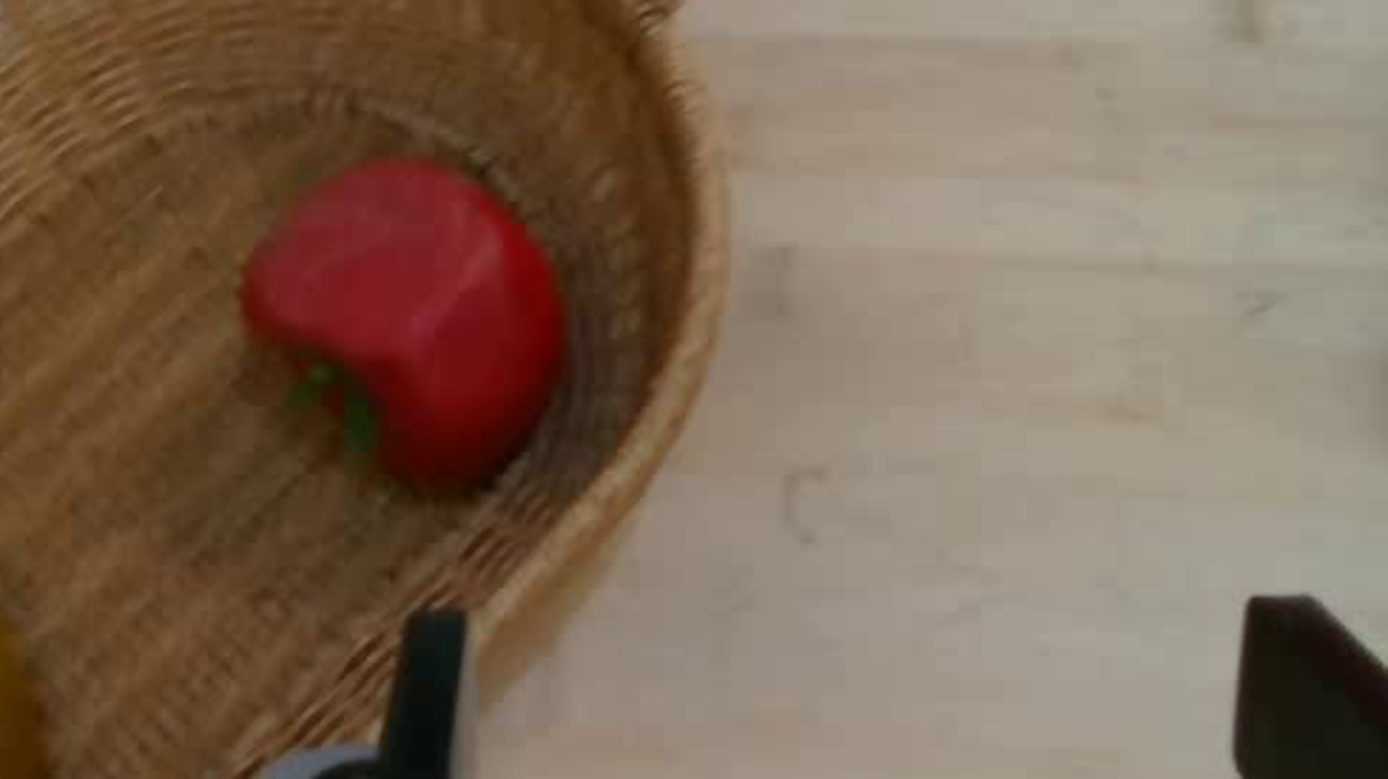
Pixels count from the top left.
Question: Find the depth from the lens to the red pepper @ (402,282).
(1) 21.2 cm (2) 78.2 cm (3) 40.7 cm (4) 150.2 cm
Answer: 3

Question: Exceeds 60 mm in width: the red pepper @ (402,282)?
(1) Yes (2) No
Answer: 1

